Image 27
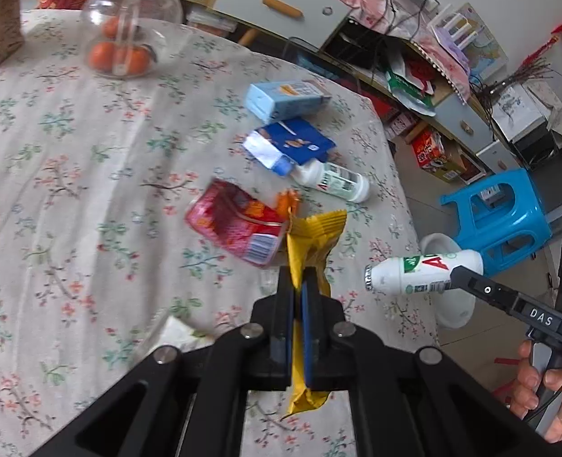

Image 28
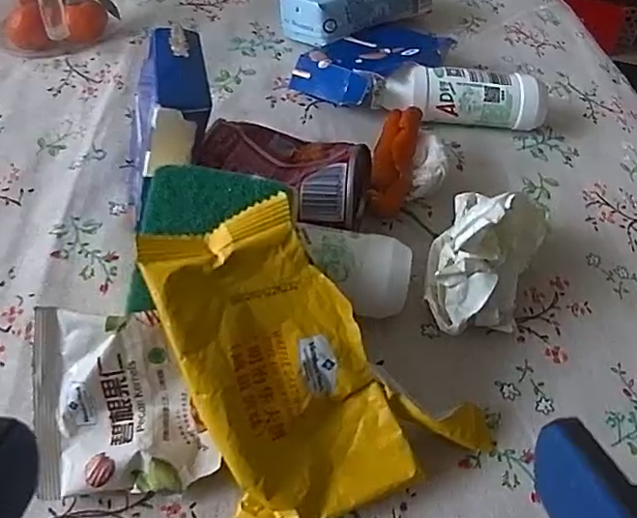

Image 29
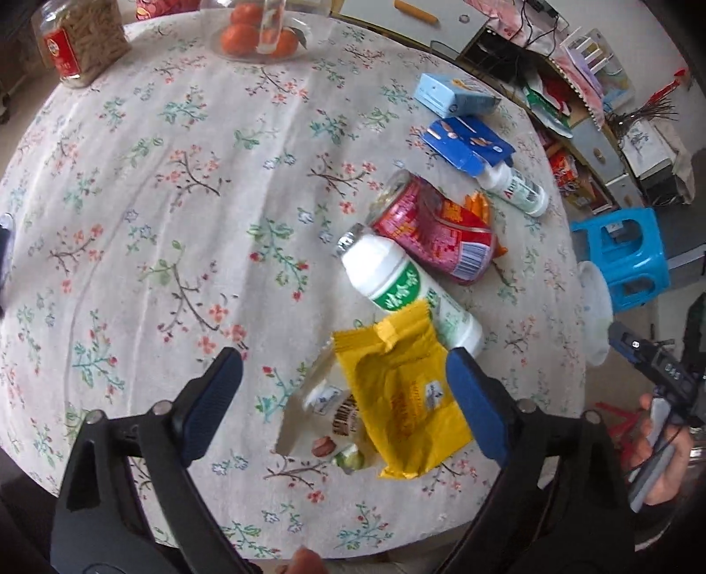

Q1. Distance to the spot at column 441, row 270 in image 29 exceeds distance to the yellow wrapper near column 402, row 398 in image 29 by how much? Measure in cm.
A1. 2.9 centimeters

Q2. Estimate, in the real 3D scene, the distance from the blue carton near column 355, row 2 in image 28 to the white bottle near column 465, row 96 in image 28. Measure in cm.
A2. 11.2 centimeters

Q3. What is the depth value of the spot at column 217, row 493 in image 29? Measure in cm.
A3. 11.4 centimeters

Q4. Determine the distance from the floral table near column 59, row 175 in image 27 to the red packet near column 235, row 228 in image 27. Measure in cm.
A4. 17.6 centimeters

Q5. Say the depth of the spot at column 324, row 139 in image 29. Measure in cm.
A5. 19.3 centimeters

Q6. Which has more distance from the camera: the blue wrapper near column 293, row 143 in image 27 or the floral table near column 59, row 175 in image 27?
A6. The blue wrapper

